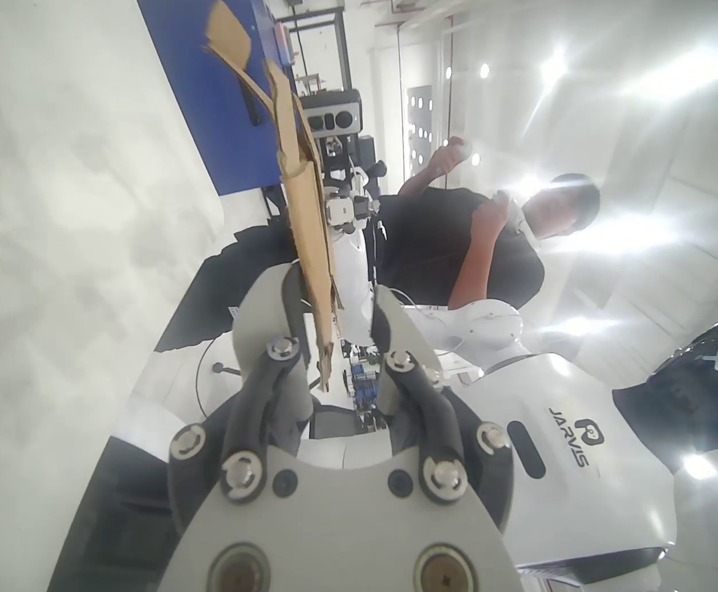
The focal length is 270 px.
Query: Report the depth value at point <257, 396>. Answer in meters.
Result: About 0.074 m.
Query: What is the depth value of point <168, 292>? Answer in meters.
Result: 0.351 m.
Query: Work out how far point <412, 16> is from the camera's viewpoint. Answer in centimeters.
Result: 579.1 cm, roughly.
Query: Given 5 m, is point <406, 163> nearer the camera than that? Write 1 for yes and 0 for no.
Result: 0
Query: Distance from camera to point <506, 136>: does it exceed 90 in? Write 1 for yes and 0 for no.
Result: 1
